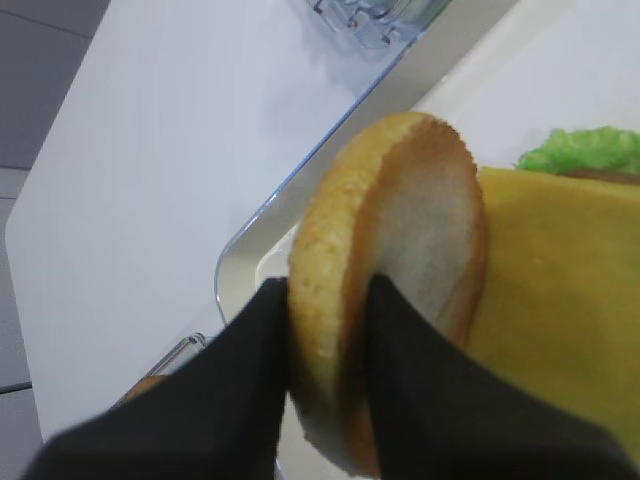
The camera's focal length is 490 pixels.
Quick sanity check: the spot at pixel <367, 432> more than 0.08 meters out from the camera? Yes
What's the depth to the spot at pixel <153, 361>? 40.7 centimeters
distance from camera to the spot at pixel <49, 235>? 57.2 centimeters
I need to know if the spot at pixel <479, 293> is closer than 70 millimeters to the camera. No
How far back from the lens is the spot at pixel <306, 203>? 28.5 centimeters
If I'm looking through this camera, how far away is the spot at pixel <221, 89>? 35.9 centimeters
